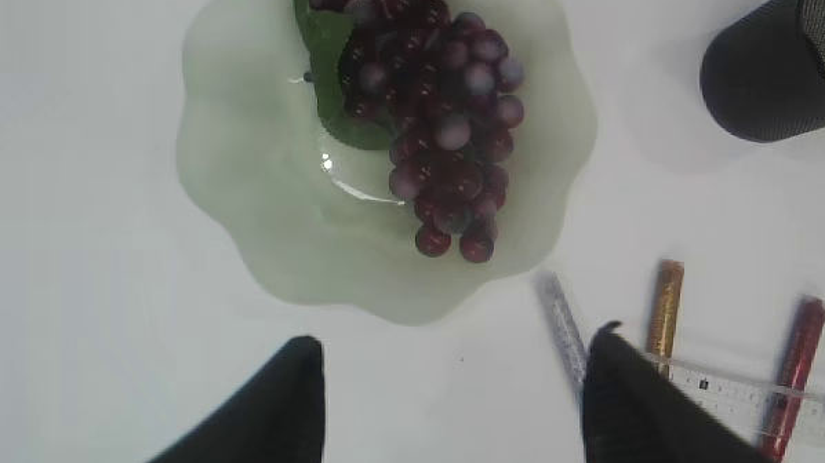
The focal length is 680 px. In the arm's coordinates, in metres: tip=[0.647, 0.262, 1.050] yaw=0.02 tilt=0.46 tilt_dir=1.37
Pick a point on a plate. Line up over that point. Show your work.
Plate: pixel (249, 215)
Where the gripper would land: (400, 305)
Error right in the image ≈ -0.079 m
Error up in the image ≈ 0.046 m
Image right, in the arm's axes = (cos(yaw), sin(yaw)) = (cos(0.02), sin(0.02)) = (1.000, 0.020)
Image up, in the arm's axes = (-sin(yaw), cos(yaw)) = (-0.020, 1.000)
Move = error right × image right + error up × image up = -0.079 × (1.000, 0.020) + 0.046 × (-0.020, 1.000) = (-0.080, 0.044) m
Goal = tip + move = (0.647, 0.262) + (-0.080, 0.044) = (0.567, 0.306) m
Length of the move = √((-0.080)² + 0.044²) = 0.091 m
Lined up already (within 0.02 m)? 0.091 ≥ 0.02, so no
